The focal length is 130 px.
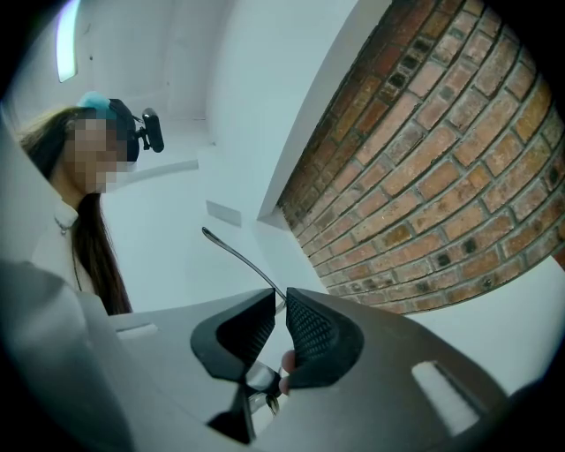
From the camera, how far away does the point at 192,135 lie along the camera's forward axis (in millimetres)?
1038

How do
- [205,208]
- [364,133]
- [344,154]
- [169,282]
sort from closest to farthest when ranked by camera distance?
[364,133] < [344,154] < [169,282] < [205,208]

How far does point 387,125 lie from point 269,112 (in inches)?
14.19

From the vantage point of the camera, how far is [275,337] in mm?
482

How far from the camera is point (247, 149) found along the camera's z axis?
565 millimetres

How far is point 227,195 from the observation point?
2.489ft

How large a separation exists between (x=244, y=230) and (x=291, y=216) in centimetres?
28.2

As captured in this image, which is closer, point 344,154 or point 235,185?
point 344,154

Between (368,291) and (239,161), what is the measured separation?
86.1 centimetres

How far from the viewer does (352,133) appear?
13.06 inches

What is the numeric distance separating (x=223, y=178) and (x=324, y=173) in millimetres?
668

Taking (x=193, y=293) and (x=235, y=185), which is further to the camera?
(x=235, y=185)

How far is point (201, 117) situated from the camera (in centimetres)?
130.8

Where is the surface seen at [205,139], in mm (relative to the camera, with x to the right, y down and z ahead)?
(-757, -822, 1047)

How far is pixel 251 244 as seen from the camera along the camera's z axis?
0.70 meters

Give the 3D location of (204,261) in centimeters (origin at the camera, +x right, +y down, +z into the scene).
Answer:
(-40.8, 19.5, 61.3)

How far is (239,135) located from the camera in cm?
59.6

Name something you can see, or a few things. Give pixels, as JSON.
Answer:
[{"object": "glasses", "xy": [216, 239]}]
